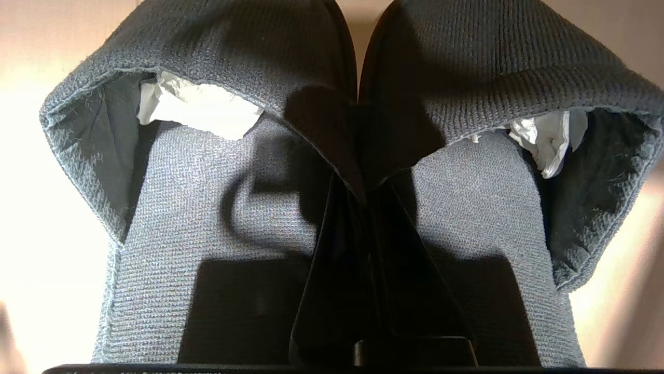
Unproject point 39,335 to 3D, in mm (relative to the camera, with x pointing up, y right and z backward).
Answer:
(-144, -291, -330)

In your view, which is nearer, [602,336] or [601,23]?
[601,23]

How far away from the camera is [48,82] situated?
28.1cm

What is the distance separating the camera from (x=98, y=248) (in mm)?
317

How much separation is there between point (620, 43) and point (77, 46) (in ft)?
1.602

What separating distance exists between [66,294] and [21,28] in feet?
0.784

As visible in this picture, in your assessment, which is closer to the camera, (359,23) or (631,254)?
(359,23)

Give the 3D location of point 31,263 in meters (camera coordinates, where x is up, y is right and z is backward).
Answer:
(-0.070, -0.284, -0.314)

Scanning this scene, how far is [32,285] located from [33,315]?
3.2 cm

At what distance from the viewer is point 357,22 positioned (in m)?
0.284

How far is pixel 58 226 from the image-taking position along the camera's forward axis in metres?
0.309

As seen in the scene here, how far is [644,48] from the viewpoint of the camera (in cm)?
31.7

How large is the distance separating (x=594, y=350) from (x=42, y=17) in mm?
653

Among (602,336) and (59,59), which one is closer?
(59,59)

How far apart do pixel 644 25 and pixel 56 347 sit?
25.67 inches

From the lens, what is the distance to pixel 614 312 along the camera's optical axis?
15.17 inches

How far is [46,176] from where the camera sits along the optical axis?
298mm

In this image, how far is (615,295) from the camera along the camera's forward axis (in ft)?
1.248

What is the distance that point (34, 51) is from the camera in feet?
0.901

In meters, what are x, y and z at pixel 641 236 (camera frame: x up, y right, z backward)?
(-0.051, 0.342, -0.366)

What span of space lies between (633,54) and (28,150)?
56.6 cm
